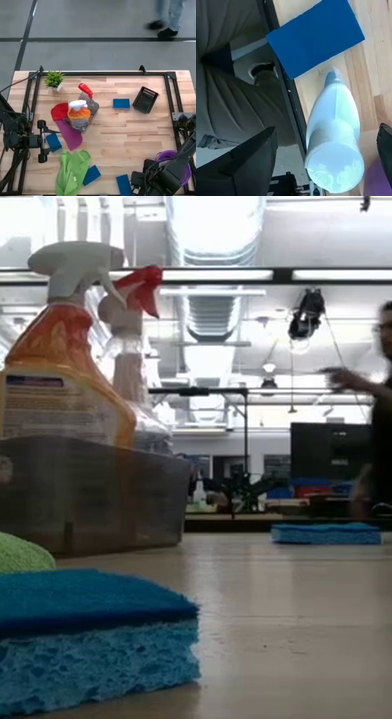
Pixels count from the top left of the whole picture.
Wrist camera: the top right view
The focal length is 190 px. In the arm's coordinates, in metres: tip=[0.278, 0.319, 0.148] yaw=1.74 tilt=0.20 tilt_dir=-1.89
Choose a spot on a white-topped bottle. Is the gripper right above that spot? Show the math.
White-topped bottle: pixel (334, 136)
Spot straight below the gripper: (330, 137)
Error right in the picture ≈ 0.003 m
Error up in the picture ≈ 0.010 m
Picture right, in the arm's axes = (cos(yaw), sin(yaw)) = (cos(1.74), sin(1.74)) = (-0.168, 0.986)
Picture up, in the arm's axes = (-sin(yaw), cos(yaw)) = (-0.986, -0.168)
Move = error right · picture right + error up · picture up = 0.003 · (-0.168, 0.986) + 0.010 · (-0.986, -0.168) = (-0.010, 0.001) m
Target = tip + move = (0.278, 0.319) + (-0.010, 0.001) = (0.268, 0.320) m
Length of the move = √((-0.010)² + 0.001²) = 0.010 m
Lined up (within 0.02 m)? 0.010 < 0.02, so yes
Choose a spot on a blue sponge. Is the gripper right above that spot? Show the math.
Blue sponge: pixel (315, 37)
Spot straight below the gripper: (330, 137)
Error right in the picture ≈ -0.031 m
Error up in the picture ≈ 0.065 m
Picture right, in the arm's axes = (cos(yaw), sin(yaw)) = (cos(1.74), sin(1.74)) = (-0.168, 0.986)
Picture up, in the arm's axes = (-sin(yaw), cos(yaw)) = (-0.986, -0.168)
Move = error right · picture right + error up · picture up = -0.031 · (-0.168, 0.986) + 0.065 · (-0.986, -0.168) = (-0.059, -0.041) m
Target = tip + move = (0.278, 0.319) + (-0.059, -0.041) = (0.219, 0.278) m
Length of the move = √((-0.059)² + (-0.041)²) = 0.072 m
Lined up (within 0.02 m)? 0.072 ≥ 0.02, so no
